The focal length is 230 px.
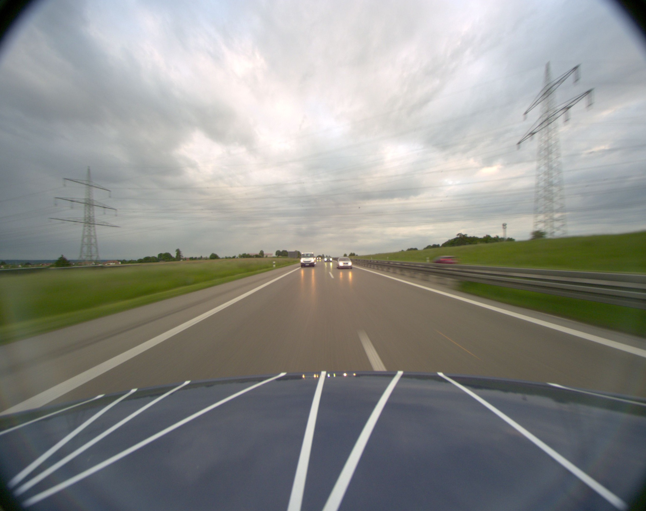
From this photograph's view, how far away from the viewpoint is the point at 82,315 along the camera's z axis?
7.13 metres

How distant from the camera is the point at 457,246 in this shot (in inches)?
2133

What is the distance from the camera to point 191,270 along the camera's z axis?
18.4 m

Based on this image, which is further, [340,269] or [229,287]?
[340,269]

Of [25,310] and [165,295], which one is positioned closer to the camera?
[25,310]

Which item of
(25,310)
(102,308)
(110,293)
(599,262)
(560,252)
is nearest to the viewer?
(25,310)

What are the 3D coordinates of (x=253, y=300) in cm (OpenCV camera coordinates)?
(-275, 166, 885)

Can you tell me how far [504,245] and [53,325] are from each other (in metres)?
52.5

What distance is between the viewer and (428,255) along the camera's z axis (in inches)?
2190

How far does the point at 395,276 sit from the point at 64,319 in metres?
16.6

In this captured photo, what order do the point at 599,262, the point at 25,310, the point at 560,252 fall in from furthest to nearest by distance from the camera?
the point at 560,252, the point at 599,262, the point at 25,310

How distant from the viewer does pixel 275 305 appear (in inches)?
306

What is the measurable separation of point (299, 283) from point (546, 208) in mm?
66794

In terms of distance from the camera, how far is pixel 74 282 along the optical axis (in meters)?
11.5

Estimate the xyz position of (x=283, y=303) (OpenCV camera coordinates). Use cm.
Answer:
(-145, 162, 811)

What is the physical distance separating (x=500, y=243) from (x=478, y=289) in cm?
4430

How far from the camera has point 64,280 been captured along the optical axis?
10.4 metres

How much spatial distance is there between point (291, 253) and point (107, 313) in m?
68.7

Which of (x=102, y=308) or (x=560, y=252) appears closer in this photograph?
(x=102, y=308)

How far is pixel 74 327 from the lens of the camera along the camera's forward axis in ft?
19.2

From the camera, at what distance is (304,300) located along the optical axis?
28.1 ft

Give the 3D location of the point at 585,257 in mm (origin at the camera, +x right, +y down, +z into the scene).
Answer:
(26106, -63, 22703)

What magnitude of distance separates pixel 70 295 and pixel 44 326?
4.00 metres
